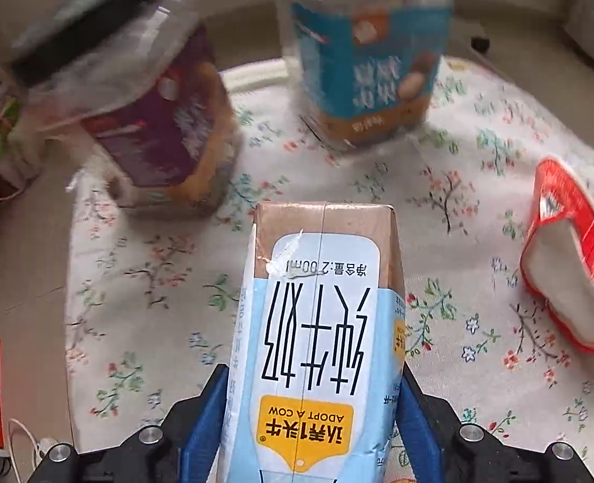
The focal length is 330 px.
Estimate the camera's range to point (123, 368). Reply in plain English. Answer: Roughly 19.0 cm.
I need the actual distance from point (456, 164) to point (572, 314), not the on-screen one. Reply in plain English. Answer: Roughly 13.8 cm.
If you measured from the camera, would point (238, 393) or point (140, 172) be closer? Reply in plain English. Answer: Point (238, 393) is nearer.
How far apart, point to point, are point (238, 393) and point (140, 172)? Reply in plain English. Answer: About 15.5 cm, straight-line.
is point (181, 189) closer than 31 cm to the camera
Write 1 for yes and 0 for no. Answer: 1
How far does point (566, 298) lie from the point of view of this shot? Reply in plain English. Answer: Maybe 14.6 cm.
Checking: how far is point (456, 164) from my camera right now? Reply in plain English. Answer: About 22.8 cm from the camera.
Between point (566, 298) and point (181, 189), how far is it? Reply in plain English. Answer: Straight line: 25.3 cm.
